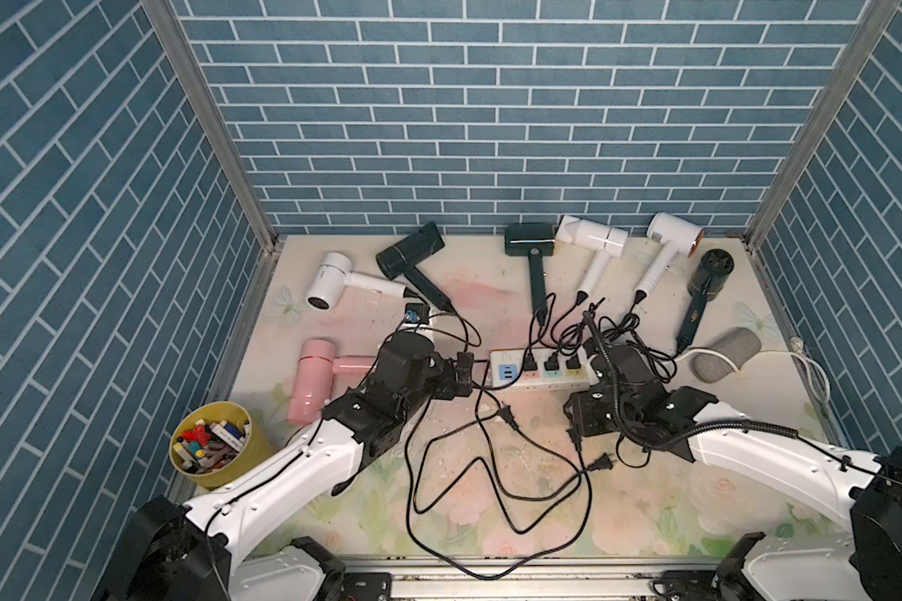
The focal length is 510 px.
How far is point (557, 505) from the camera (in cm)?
84.2
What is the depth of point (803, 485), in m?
0.49
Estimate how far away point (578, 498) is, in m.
0.85
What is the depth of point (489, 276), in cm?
116.2
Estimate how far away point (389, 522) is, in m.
0.83
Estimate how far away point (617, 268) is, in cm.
117.0
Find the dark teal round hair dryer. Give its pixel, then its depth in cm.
(707, 282), 107.3 cm
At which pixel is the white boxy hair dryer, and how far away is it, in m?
(592, 272), 1.129 m
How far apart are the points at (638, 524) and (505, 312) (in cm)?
47.4
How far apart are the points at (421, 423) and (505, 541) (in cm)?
24.6
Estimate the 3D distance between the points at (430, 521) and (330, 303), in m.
0.48
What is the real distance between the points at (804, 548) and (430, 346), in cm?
49.2
